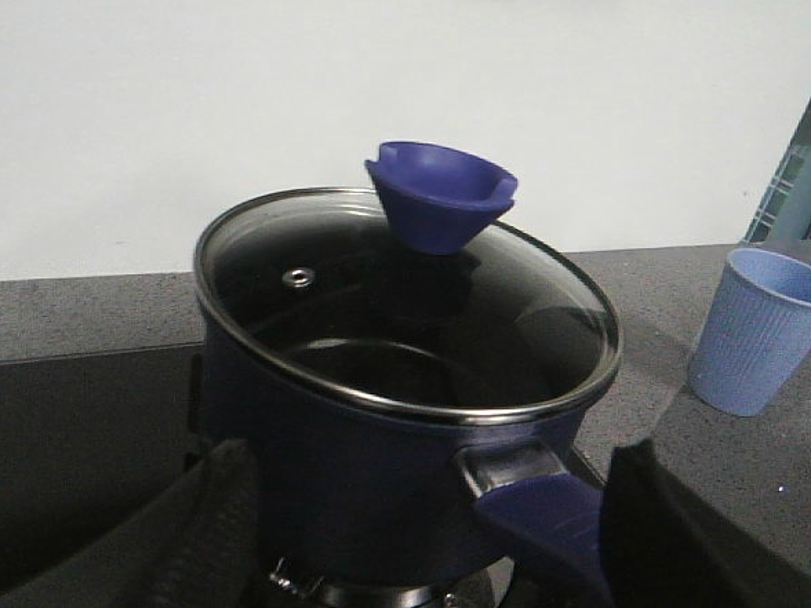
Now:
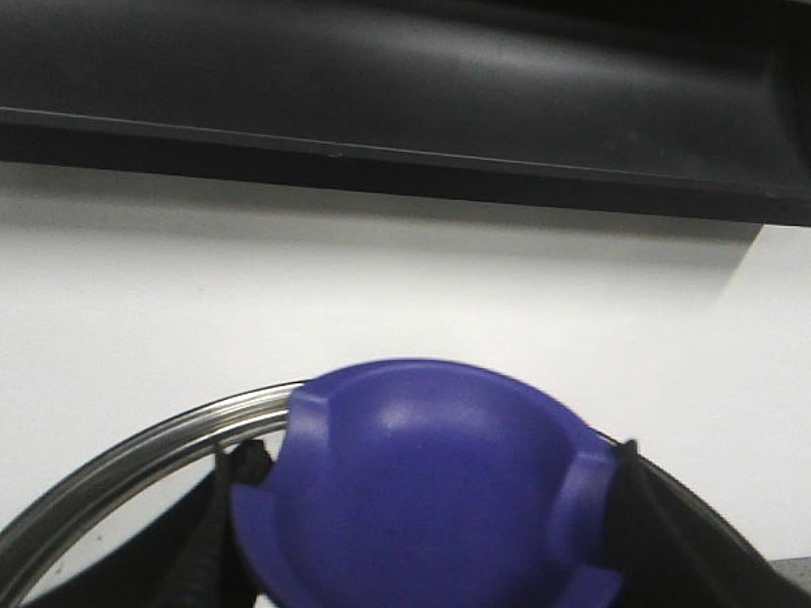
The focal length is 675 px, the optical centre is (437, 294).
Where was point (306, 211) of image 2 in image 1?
out of view
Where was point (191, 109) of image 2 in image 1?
out of view
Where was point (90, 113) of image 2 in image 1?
out of view
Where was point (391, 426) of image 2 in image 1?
moved
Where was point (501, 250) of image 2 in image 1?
out of view
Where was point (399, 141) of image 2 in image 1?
out of view
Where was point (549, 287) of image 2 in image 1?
out of view
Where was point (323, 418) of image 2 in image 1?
moved
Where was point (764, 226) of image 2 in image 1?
out of view
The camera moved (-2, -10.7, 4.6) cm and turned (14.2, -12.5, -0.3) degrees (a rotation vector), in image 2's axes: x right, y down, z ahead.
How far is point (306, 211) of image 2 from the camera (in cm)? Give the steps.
Same point in image 1: out of view, so can't triangulate
Depth by eye ≈ 38.6 cm
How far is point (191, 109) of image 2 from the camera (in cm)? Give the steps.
Same point in image 1: out of view, so can't triangulate
Depth by eye ≈ 30.5 cm
